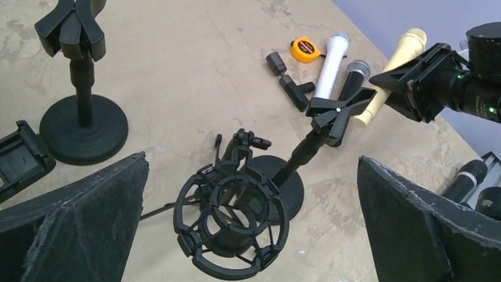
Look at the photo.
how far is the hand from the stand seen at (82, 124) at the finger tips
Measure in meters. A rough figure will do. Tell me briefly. 0.40 meters in a straight line.
